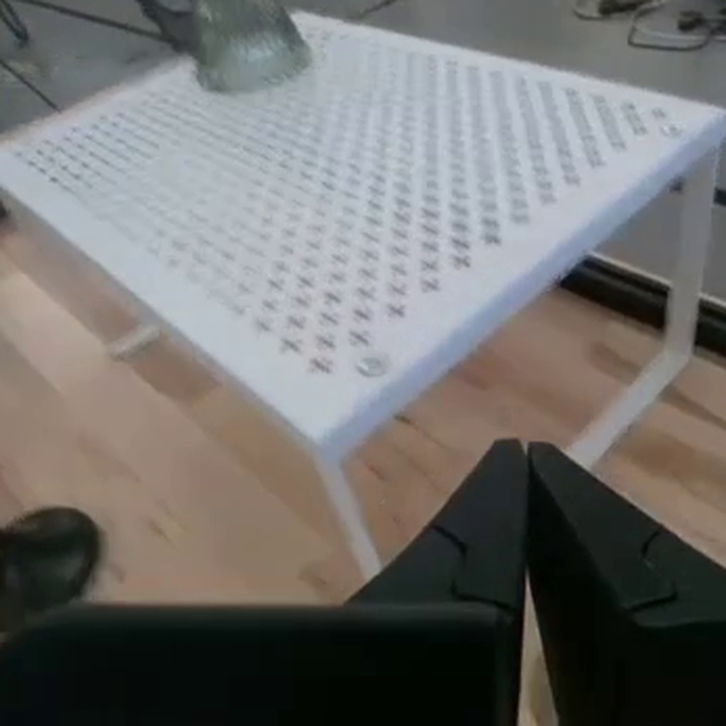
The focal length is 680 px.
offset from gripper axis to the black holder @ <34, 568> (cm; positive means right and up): (-22.5, -16.6)
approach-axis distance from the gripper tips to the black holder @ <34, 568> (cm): 18.2
